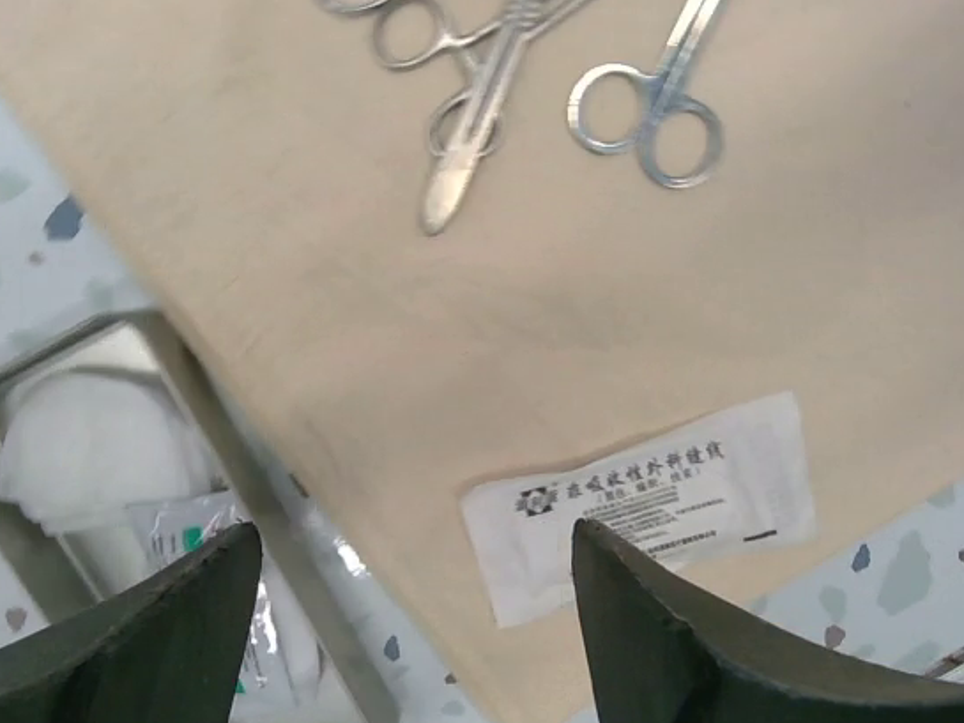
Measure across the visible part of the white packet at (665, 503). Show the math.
Real size ≈ 12.7 cm
Opposite edges: (478, 558), (806, 463)
Size in the image = √((806 - 478)² + (558 - 463)²) = 341 px
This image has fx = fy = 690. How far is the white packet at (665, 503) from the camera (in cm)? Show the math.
Distance = focal length · real size / size in the image = 690 · 12.7 / 341 = 25.7 cm
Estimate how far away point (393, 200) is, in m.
0.236
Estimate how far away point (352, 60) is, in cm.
22.7
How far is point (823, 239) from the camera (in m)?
0.239
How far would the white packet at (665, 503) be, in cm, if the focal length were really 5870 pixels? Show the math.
Distance = focal length · real size / size in the image = 5870 · 12.7 / 341 = 218.6 cm
